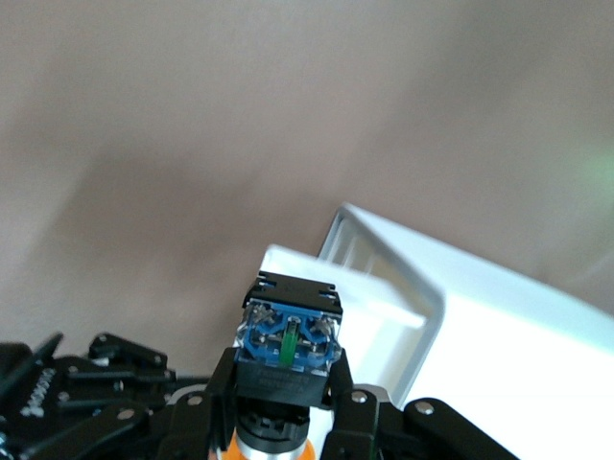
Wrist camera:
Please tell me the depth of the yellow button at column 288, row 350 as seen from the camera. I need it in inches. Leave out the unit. 5.2
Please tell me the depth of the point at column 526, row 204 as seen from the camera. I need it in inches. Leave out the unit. 19.5
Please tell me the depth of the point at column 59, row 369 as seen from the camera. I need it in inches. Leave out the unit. 9.8
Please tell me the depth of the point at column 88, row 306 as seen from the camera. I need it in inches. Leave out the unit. 17.6
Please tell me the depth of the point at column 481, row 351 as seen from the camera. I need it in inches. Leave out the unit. 9.8
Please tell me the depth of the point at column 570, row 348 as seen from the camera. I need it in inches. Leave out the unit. 10.6
